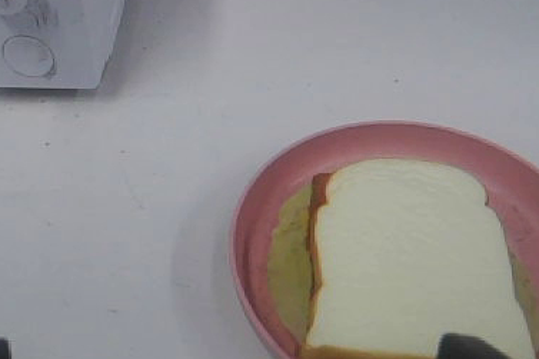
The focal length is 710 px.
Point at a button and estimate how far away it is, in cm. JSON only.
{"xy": [29, 57], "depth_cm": 50.5}
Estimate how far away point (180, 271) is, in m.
0.428
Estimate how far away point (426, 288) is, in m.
0.361
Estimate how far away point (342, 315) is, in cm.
35.3
